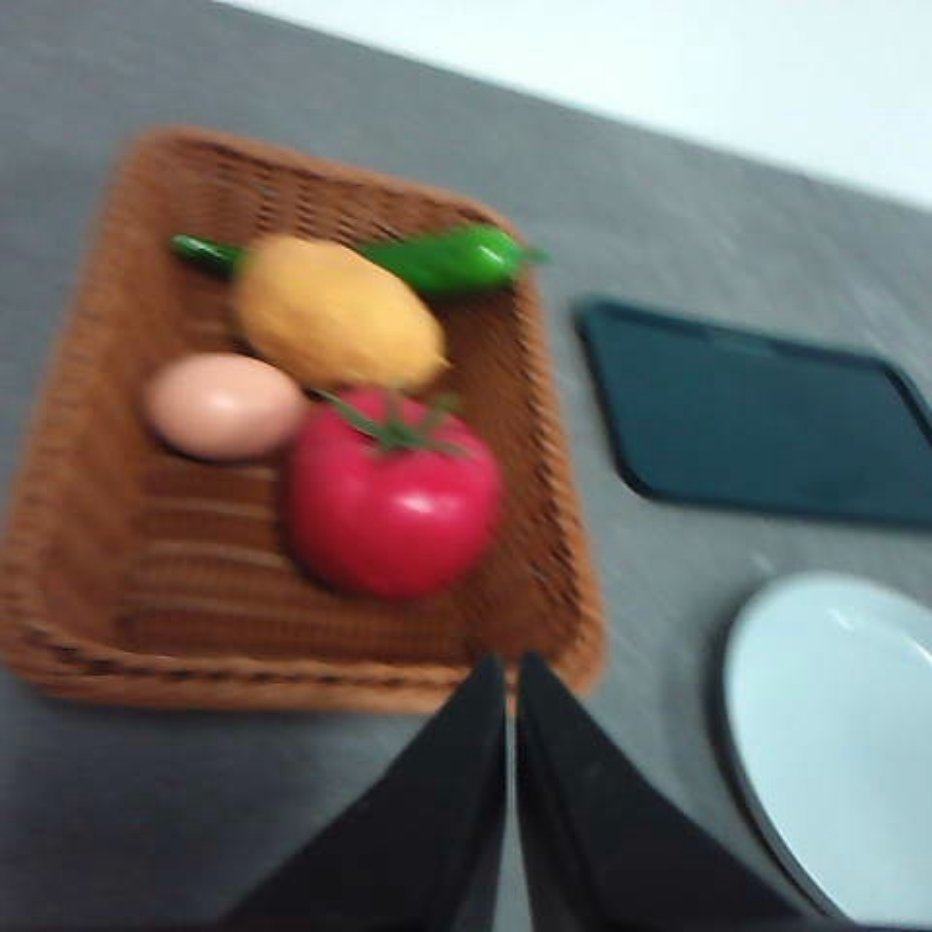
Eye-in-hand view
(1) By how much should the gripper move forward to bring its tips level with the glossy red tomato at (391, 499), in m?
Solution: approx. 0.174 m
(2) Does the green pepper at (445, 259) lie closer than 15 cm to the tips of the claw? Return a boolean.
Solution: false
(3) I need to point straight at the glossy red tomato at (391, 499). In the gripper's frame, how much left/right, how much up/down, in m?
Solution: 0.042 m left, then 0.045 m down
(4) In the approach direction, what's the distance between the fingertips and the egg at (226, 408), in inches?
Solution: approx. 8.8 in
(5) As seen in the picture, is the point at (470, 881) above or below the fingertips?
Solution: below
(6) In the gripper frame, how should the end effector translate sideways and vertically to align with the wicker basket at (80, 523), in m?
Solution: 0.143 m left, then 0.049 m down
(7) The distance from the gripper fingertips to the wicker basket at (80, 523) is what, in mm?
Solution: approx. 222 mm
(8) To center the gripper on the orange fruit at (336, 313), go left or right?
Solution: left
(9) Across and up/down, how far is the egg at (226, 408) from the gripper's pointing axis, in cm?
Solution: 11.1 cm left, then 2.7 cm down
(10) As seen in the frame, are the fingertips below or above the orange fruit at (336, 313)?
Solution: below
